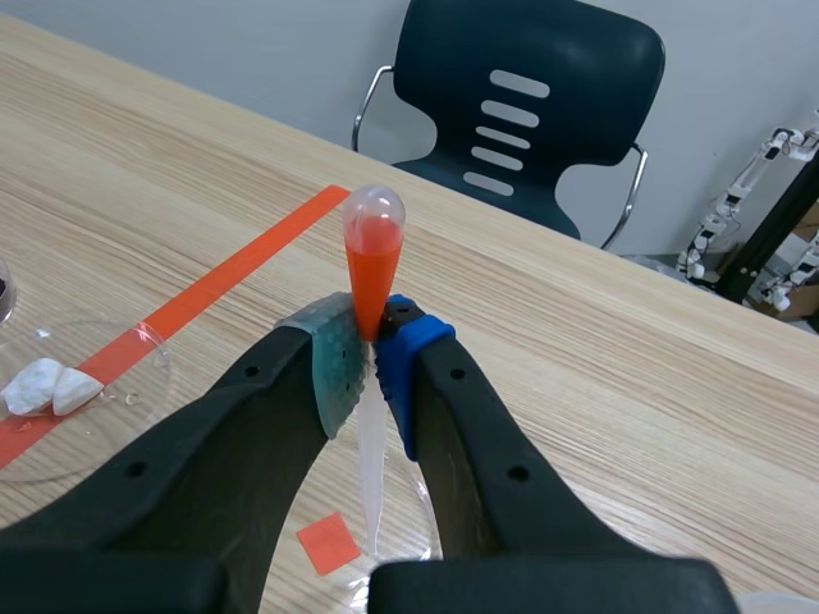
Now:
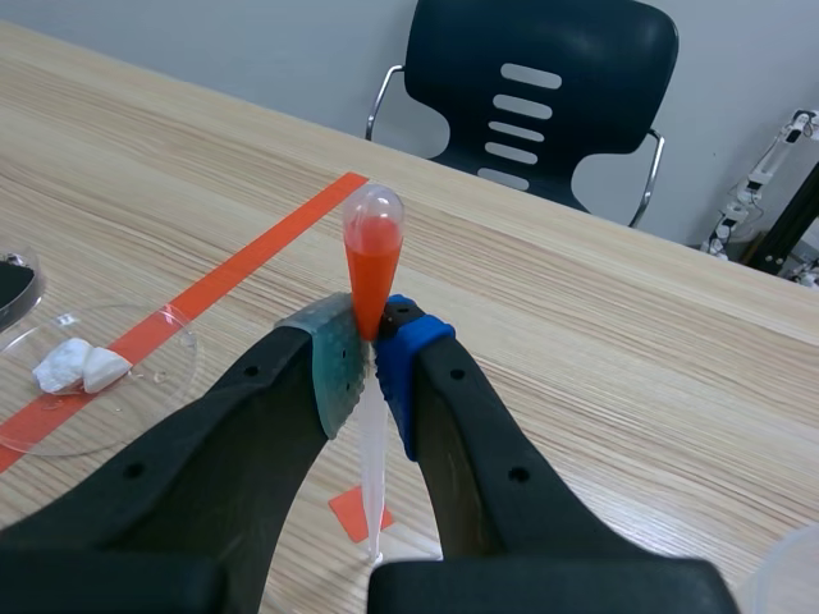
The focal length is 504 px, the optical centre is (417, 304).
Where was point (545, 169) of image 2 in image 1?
[530, 176]
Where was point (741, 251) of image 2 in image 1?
[717, 261]
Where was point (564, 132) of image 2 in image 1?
[550, 141]
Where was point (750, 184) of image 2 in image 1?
[729, 198]
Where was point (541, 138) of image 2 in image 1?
[528, 146]
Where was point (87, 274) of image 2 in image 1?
[61, 286]
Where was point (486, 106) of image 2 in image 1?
[474, 111]
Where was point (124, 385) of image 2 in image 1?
[95, 407]
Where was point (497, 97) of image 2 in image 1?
[485, 103]
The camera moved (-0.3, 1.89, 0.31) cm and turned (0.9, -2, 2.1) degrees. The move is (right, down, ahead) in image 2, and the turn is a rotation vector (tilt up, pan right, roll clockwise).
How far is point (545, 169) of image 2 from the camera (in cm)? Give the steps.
In image 1: (530, 176)
Lens distortion: small
With the camera's turn undone = (530, 176) rotated by (-0.9, 2, -2.1) degrees = (543, 179)
Disparity in y = 179 - 169 = 10 px
Pixels from centre = 179 - 304 = -125 px
Depth = (focal length × move down - pixels from centre × move ahead) / disparity = (504 × 1.89 - (-125) × 0.31) / 10 = (952.56 - (-38.75)) / 10 = 991.31 / 10 = 99.1 cm
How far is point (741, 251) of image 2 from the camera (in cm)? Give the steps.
In image 1: (717, 261)
Lens distortion: small
With the camera's turn undone = (717, 261) rotated by (-0.9, 2, -2.1) degrees = (739, 257)
Disparity in y = 257 - 251 = 6 px, too small to triangulate
Depth ≈ 156.7 cm
